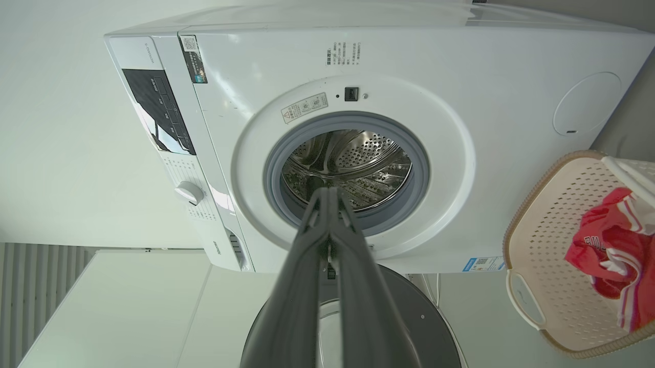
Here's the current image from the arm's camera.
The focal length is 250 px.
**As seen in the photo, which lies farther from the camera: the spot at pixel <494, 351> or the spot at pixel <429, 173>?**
spot at pixel <494, 351>

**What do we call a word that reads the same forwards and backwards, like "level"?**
A word that reads the same in both directions is called a palindrome.

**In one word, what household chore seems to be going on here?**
Laundry

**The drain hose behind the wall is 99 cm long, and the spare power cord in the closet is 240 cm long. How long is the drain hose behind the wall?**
99 cm

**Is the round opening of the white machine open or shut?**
It is open, with the metal drum inside exposed.

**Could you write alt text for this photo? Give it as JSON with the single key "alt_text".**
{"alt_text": "A sideways view of a white front-loading washing machine with its metal drum exposed, a gripper in front of it, and a light-coloured basket holding red and white fabric."}

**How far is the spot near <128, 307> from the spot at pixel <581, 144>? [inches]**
84.3

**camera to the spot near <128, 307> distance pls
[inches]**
58.7

